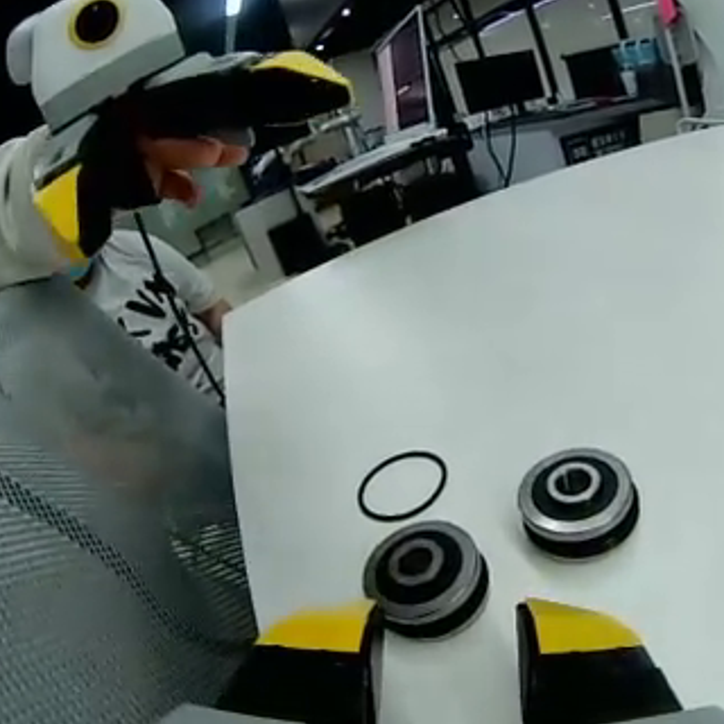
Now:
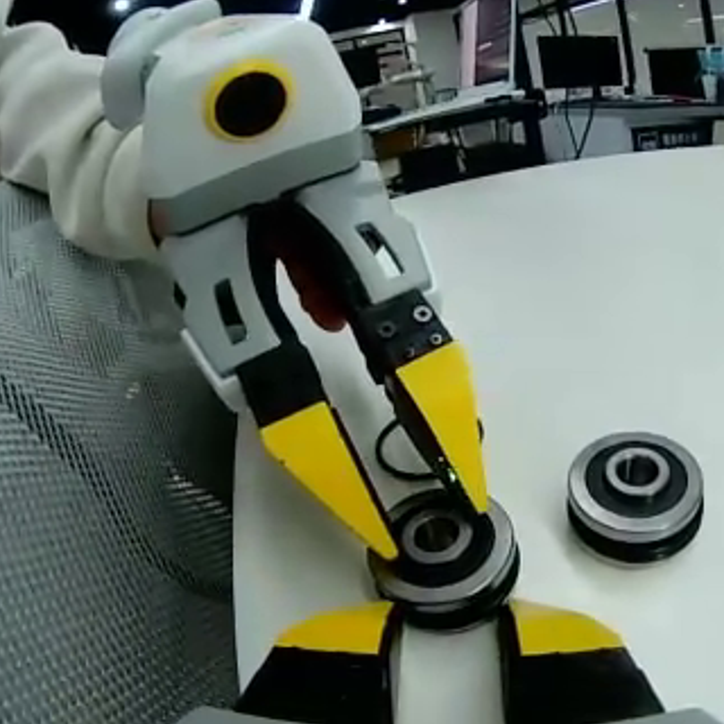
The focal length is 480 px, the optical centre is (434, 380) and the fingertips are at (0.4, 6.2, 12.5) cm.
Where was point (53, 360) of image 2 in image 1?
[67, 469]
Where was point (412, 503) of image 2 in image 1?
[394, 539]
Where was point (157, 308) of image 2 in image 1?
[145, 403]
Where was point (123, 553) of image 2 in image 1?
[154, 628]
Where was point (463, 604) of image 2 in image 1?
[442, 615]
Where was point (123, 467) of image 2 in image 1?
[142, 551]
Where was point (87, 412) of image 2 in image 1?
[104, 509]
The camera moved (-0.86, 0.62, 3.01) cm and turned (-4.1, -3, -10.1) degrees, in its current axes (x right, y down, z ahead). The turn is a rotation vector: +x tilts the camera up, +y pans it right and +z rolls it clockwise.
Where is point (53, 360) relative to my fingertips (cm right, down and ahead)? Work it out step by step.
Match in image 1: (67, 469)
Lens distortion: too large to triangulate
Estimated depth ≈ 15.7 cm
Right of the camera ≈ -16.3 cm
Down from the camera ≈ -0.8 cm
Offset = (right, down, depth) − fingertips = (-16.3, -0.8, 15.7) − (0.4, 6.2, 12.5) = (-16.7, -7.0, 3.2) cm
Between the fingers? no
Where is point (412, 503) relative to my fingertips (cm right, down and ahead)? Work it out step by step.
Match in image 1: (394, 539)
Lens distortion: too large to triangulate
Estimated depth ≈ 14.1 cm
Right of the camera = (x − centre x) × depth ÷ focal length = (412 − 434) × 14.1 ÷ 480 = -0.6 cm
Down from the camera = (y − centre y) × depth ÷ focal length = (503 − 380) × 14.1 ÷ 480 = 3.6 cm
Offset = (right, down, depth) − fingertips = (-0.6, 3.6, 14.1) − (0.4, 6.2, 12.5) = (-1.0, -2.6, 1.6) cm
Between the fingers? no
